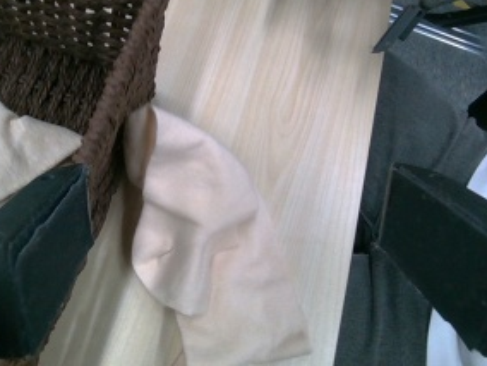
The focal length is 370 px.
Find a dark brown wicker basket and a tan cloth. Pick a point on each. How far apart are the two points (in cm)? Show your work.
Dark brown wicker basket: pixel (42, 30), depth ≈ 24.6 cm
Tan cloth: pixel (210, 265), depth ≈ 24.9 cm
Difference across the image ≈ 19.2 cm
Depth difference = 24.9 - 24.6 = 0.3 cm
Total distance = sqrt(difference across the image^2 + depth difference^2) = sqrt(19.2^2 + 0.3^2) = 19.2 cm
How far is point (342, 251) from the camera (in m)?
0.268
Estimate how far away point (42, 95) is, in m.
0.258
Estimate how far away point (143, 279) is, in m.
0.239
